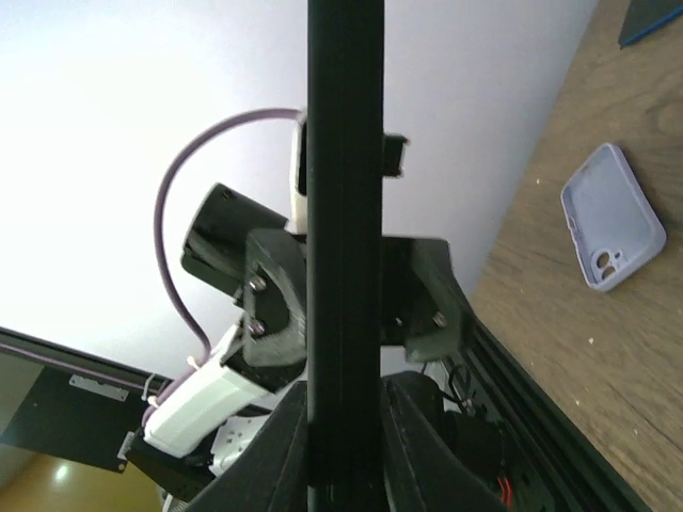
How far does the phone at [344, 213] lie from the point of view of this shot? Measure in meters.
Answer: Roughly 0.07 meters from the viewpoint.
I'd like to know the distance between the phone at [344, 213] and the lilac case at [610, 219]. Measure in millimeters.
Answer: About 403 millimeters, straight-line.
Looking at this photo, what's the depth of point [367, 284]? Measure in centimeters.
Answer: I'd estimate 7 centimeters.
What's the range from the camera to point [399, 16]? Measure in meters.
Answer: The camera is 0.62 meters from point [399, 16].
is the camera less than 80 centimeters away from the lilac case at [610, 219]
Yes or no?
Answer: Yes
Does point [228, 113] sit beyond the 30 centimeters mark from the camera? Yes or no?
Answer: Yes
